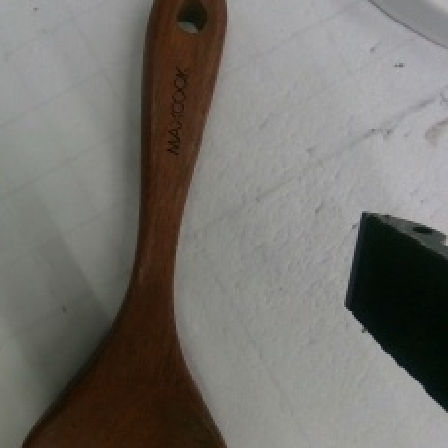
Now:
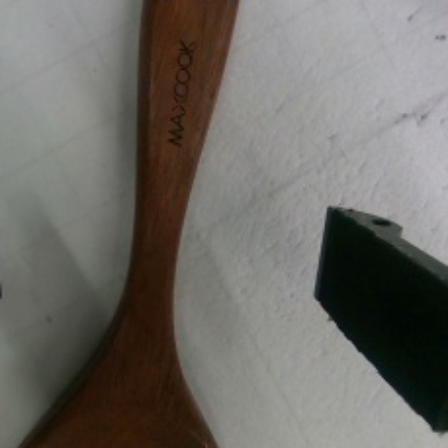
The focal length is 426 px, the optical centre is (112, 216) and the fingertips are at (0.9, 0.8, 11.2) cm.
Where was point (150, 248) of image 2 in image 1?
[153, 241]
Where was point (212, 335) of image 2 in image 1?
[209, 324]
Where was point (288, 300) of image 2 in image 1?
[277, 293]
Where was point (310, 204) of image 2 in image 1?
[293, 207]
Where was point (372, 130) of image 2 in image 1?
[345, 143]
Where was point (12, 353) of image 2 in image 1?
[30, 340]
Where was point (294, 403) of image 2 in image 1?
[286, 389]
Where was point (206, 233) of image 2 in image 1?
[202, 233]
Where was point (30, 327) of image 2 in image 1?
[47, 317]
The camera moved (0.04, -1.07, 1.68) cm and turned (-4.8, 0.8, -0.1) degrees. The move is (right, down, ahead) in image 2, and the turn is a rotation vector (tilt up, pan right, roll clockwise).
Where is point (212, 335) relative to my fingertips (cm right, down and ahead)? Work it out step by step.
Match in image 1: (209, 324)
Lens distortion: small
Corrected for the turn = (209, 324) rotated by (4.8, -0.8, 0.1) degrees = (201, 287)
Parallax in y = 287 - 335 = -48 px
Pixels from centre = 287 - 216 = 71 px
Depth = (focal length * move down - pixels from centre * move ahead) / parallax = (426 * (-1.07) - 71 * 1.68) / (-48) = (-455.82 - 119.28) / (-48) = -575.1 / (-48) = 12.0 cm
Right of the camera = (x - centre x) * depth / focal length = (212 - 112) * 12.0 / 426 = 2.8 cm
Down from the camera = (y - centre y) * depth / focal length = (335 - 216) * 12.0 / 426 = 3.4 cm
Offset = (right, down, depth) - fingertips = (2.8, 3.4, 12.0) - (0.9, 0.8, 11.2) = (1.9, 2.6, 0.8) cm
Is that point where the fingertips would close? no
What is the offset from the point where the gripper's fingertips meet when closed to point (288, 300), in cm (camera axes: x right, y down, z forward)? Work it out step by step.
Match in image 1: (277, 293)
Lens distortion: small
Corrected for the turn = (277, 293) rotated by (4.8, -0.8, 0.1) degrees = (268, 257)
Parallax in y = 257 - 300 = -43 px
Pixels from centre = 257 - 216 = 41 px
Depth = (focal length * move down - pixels from centre * move ahead) / parallax = (426 * (-1.07) - 41 * 1.68) / (-43) = (-455.82 - 68.88) / (-43) = -524.7 / (-43) = 12.2 cm
Right of the camera = (x - centre x) * depth / focal length = (288 - 112) * 12.2 / 426 = 5.0 cm
Down from the camera = (y - centre y) * depth / focal length = (300 - 216) * 12.2 / 426 = 2.4 cm
Offset = (right, down, depth) - fingertips = (5.0, 2.4, 12.2) - (0.9, 0.8, 11.2) = (4.1, 1.6, 1.0) cm
Is that point where the fingertips would close? maybe
